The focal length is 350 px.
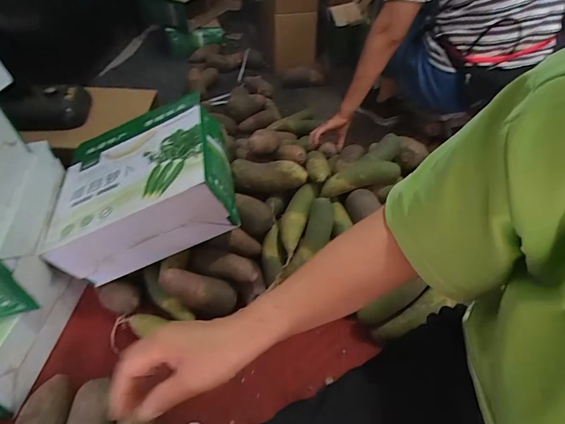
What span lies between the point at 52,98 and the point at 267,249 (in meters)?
0.81

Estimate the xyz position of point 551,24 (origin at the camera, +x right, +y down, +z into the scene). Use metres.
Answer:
(0.653, -0.455, 0.855)

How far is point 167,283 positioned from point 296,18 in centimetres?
142.3

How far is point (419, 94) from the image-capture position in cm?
113.0

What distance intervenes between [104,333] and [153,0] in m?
1.57

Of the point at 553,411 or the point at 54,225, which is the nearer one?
the point at 553,411

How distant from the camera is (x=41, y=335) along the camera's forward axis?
681mm

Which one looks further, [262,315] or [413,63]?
[413,63]

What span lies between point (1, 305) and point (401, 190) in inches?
26.46

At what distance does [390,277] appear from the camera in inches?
13.14

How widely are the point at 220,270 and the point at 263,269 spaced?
96mm

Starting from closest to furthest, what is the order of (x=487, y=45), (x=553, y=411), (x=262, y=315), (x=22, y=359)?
(x=553, y=411) < (x=262, y=315) < (x=22, y=359) < (x=487, y=45)

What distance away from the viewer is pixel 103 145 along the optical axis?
33.61 inches

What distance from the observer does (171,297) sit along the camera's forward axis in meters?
0.74

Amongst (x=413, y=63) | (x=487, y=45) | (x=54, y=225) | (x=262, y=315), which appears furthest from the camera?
(x=413, y=63)

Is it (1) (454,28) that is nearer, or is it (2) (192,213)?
(2) (192,213)

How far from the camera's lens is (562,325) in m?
0.19

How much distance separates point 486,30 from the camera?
828mm

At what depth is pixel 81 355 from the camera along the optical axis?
73.4 centimetres

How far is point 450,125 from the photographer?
40.88 inches

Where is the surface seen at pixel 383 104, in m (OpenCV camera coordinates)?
(0.381, -0.403, 1.326)

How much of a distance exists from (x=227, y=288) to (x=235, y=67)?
1.30 metres

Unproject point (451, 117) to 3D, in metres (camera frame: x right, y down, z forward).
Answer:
(0.486, -0.274, 1.016)
